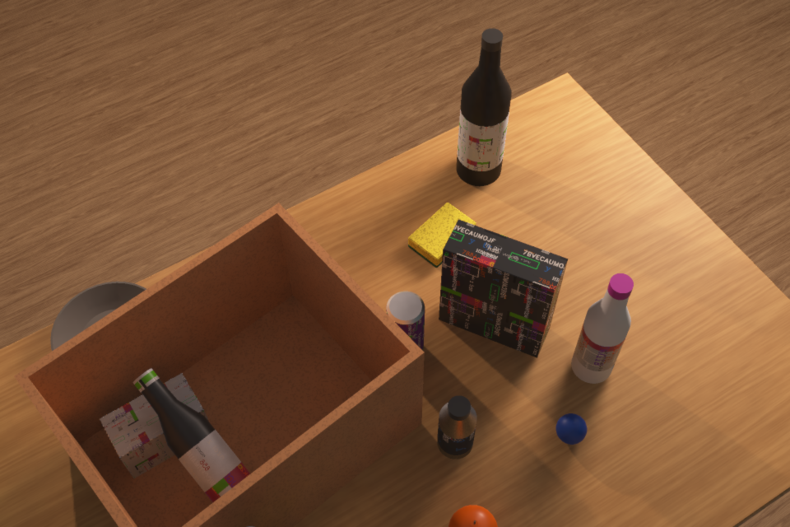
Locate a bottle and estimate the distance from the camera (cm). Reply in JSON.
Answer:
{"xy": [603, 332], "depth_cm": 126.1}

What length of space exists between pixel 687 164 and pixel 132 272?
1500mm

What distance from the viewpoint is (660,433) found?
133.8 centimetres

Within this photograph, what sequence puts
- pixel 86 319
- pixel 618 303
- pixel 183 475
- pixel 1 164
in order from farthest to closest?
pixel 1 164
pixel 86 319
pixel 183 475
pixel 618 303

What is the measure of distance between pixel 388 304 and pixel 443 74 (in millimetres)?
1593

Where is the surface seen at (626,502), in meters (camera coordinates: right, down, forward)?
(0.314, 0.324, 1.285)

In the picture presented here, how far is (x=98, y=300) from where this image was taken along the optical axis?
145.0 cm

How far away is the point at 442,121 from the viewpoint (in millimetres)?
2670

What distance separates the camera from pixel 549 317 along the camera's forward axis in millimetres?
1331

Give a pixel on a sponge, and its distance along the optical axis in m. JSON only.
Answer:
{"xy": [436, 234], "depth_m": 1.494}

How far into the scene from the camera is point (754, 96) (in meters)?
2.71

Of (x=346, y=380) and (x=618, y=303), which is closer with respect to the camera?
(x=618, y=303)

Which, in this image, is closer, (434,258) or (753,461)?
(753,461)

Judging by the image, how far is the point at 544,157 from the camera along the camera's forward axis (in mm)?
1608

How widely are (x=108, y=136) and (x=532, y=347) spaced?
1.69 metres

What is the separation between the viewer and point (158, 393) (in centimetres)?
123.7

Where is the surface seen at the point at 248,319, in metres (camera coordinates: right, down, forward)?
(-0.220, 0.083, 1.419)

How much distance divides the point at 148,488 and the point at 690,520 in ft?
2.41

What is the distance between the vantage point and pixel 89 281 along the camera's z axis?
2396 millimetres
